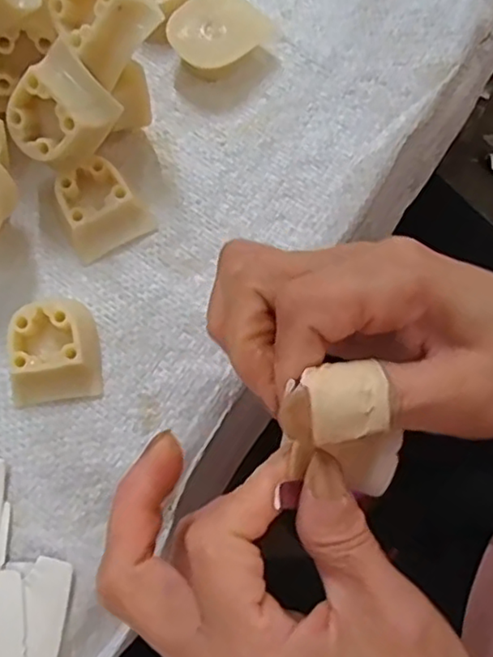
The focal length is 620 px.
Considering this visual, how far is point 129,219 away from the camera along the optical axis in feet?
0.93

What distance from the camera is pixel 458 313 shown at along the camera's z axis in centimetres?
17.9

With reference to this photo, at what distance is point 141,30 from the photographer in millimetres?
249

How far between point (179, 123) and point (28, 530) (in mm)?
198

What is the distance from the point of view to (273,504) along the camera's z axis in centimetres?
17.4

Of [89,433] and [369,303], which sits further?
[89,433]

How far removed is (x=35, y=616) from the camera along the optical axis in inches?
9.24

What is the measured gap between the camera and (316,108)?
1.008 ft

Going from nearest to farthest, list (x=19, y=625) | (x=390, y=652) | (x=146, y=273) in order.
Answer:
(x=390, y=652) → (x=19, y=625) → (x=146, y=273)

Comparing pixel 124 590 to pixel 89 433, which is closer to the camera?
pixel 124 590

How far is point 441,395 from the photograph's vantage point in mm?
175

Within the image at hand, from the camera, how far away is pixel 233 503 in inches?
6.75

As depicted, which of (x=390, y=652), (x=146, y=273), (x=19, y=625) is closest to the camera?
(x=390, y=652)

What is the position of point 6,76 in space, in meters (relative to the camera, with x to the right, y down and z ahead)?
(-0.102, -0.106, 0.262)

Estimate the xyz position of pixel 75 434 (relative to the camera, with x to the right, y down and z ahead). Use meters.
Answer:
(-0.073, 0.046, 0.259)

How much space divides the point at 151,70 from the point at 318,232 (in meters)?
0.12

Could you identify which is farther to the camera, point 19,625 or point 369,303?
point 19,625

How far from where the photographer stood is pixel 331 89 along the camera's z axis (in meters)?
0.31

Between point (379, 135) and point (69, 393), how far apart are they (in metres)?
0.19

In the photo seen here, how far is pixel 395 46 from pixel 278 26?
0.193 ft

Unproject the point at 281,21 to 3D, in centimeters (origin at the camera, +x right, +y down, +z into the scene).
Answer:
(1.7, -15.2, 31.7)

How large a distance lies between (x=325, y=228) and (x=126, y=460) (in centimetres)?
13.7
